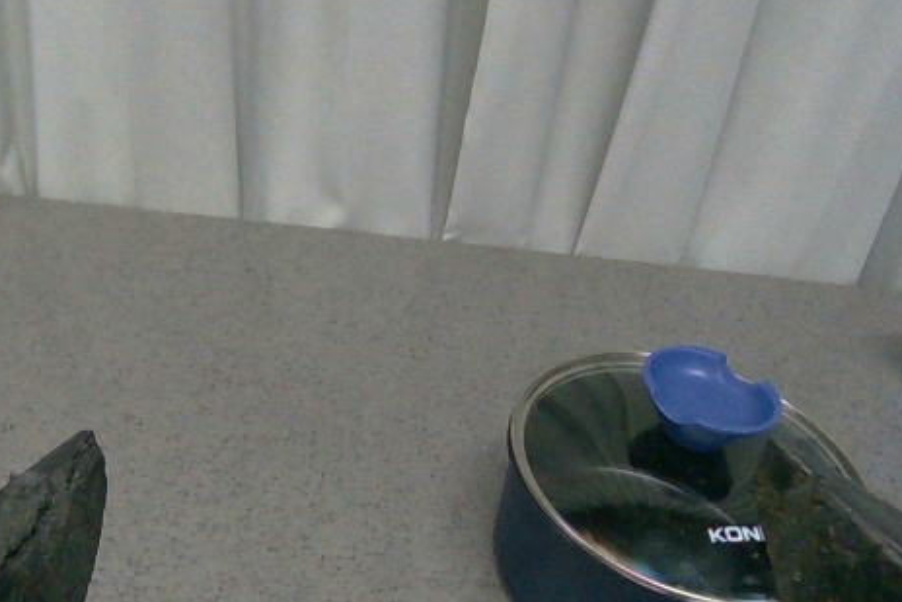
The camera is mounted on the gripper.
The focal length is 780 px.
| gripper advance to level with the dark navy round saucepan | 15.5 centimeters |
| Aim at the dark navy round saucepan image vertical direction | down |
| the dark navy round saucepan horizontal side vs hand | right |
